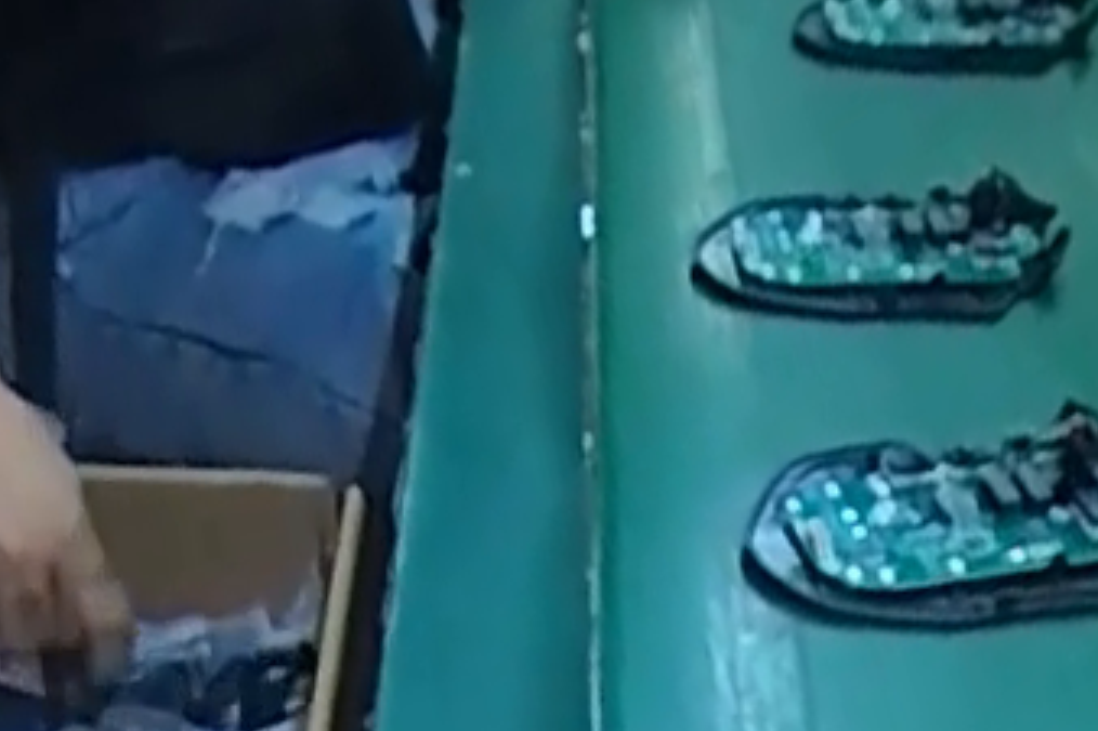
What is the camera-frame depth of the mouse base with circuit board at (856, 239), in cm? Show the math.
Edges: (694, 283), (1070, 234)
Real size across the view ≈ 12.6 cm
Apparent size = sqrt((1070 - 694)^2 + (283 - 234)^2) = 379 px
Focal length ≈ 1840 px
Depth = focal length * real size / apparent size = 1840 * 12.6 / 379 = 61.2 cm
